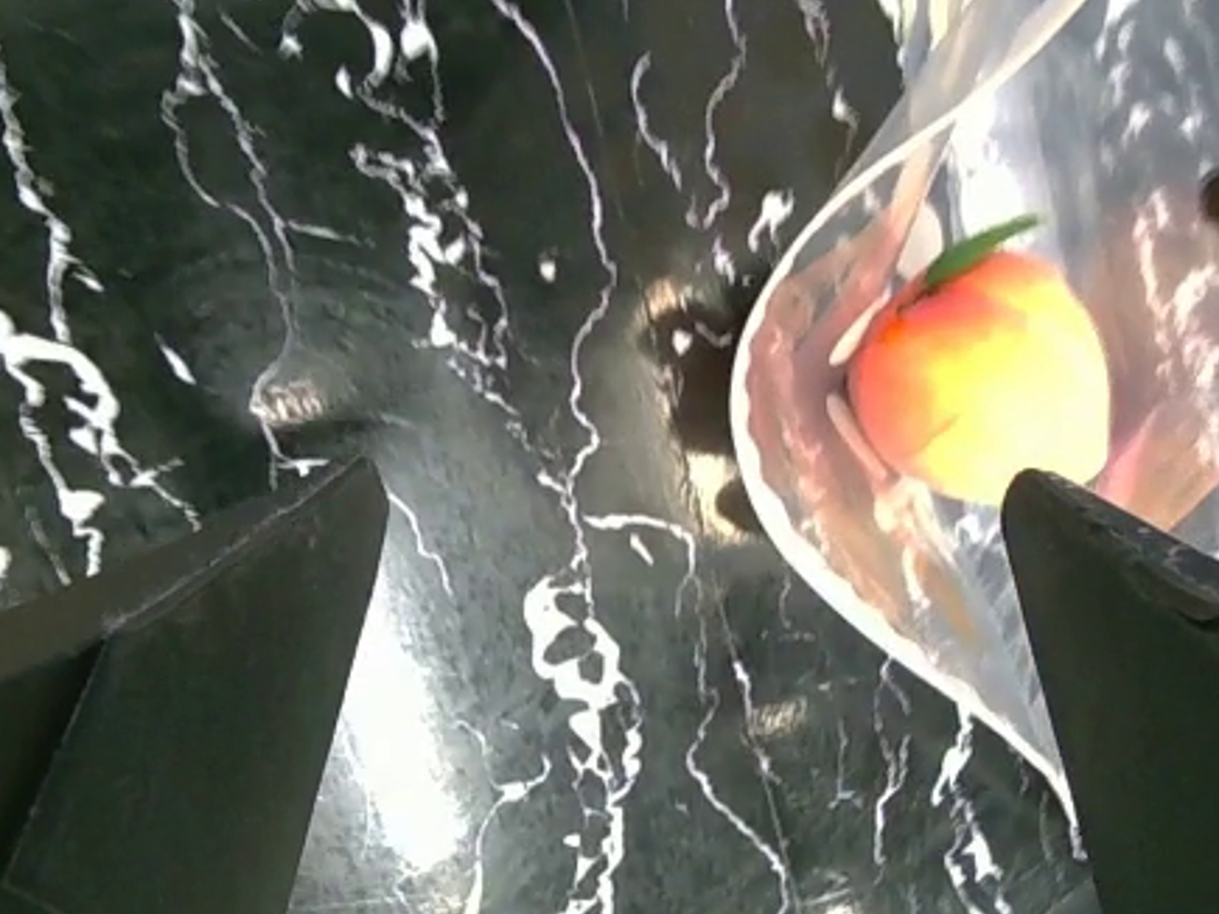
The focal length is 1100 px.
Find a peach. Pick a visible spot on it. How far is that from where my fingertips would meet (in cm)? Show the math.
Where the fingertips would meet: at (693, 494), depth: about 14.9 cm
Peach: at (979, 368), depth: about 29.6 cm
Ahead = object depth - fingertip depth = 29.6 - 14.9 = 14.7 cm
Right of the fingertips: about 7.6 cm
Down from the fingertips: about -1.5 cm
Distance = sqrt(ahead^2 + right^2 + down^2) = sqrt(14.7^2 + 7.6^2 + (-1.5)^2) = 16.6 cm
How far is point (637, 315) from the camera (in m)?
0.335
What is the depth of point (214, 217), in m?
0.275
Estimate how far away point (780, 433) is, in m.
0.314
